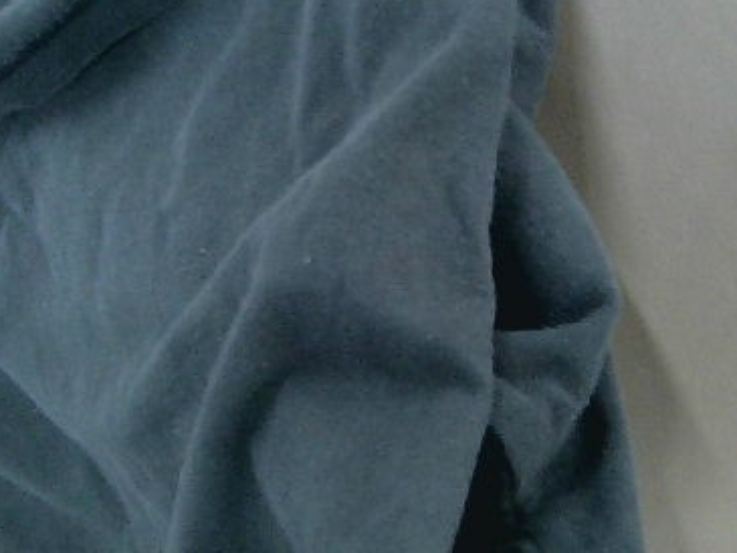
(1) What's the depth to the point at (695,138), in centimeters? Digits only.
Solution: 22.4
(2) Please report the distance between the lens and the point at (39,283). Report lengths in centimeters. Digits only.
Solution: 27.4
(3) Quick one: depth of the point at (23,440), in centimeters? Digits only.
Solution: 29.0
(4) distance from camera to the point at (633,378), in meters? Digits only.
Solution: 0.230
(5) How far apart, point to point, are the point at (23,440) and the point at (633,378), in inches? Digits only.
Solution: 7.3
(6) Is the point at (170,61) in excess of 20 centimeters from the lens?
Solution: Yes.
